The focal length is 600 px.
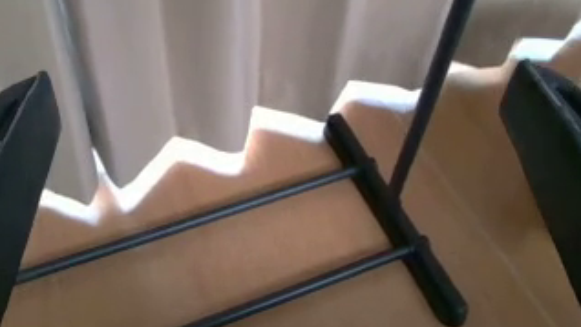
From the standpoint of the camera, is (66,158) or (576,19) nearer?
(66,158)

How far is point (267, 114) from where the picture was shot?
3.662ft

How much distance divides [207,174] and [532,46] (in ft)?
2.474

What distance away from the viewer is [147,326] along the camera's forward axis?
0.872 m

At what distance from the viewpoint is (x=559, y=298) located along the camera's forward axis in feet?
3.155

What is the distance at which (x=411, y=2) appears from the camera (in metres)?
1.012

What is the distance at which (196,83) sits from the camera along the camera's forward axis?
915 millimetres

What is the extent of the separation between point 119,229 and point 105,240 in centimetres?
3.0

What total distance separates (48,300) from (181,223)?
23.1 cm

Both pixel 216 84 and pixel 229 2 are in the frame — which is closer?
pixel 229 2

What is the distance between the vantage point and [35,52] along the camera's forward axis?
27.87 inches

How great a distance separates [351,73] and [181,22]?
43.2 centimetres

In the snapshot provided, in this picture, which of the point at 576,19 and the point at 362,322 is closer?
the point at 362,322

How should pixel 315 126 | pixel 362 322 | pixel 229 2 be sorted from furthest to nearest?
pixel 315 126 → pixel 362 322 → pixel 229 2

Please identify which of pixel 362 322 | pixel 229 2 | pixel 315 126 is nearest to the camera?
pixel 229 2

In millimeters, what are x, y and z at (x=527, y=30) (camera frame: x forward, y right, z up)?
(1238, 479, 273)

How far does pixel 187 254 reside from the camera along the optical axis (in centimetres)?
95.1

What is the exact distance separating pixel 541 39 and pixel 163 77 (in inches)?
32.84

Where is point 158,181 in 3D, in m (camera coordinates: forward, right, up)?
(1.035, -0.233, -0.032)

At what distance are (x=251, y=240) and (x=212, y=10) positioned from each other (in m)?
0.381

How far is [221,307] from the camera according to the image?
901mm

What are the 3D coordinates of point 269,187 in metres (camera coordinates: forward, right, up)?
(1.048, -0.039, -0.040)

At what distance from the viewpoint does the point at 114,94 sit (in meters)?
0.809
